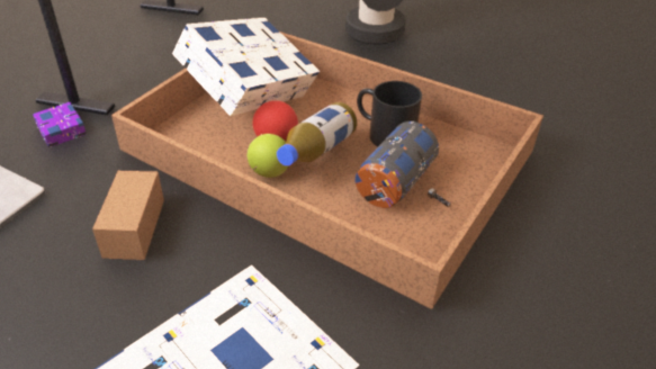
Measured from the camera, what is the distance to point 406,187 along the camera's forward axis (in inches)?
35.73

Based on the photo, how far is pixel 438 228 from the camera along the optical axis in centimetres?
91.1

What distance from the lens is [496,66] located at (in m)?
1.268

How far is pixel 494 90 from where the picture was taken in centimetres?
120.0

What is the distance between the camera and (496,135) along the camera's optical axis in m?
1.069

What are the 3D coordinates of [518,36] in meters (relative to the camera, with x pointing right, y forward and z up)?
(0.425, 1.367, 0.333)

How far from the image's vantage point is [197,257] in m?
0.858

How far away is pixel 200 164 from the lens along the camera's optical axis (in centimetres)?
91.9

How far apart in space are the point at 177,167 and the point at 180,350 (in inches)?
12.91

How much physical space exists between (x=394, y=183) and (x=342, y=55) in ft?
1.211

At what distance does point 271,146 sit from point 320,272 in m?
0.221

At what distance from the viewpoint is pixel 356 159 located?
102.8 cm

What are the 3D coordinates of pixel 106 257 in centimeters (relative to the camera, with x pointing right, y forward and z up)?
(-32.1, 84.7, -10.6)

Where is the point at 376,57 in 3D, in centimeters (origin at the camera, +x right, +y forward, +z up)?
(10.3, 128.9, 27.3)

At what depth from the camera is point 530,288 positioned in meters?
0.837
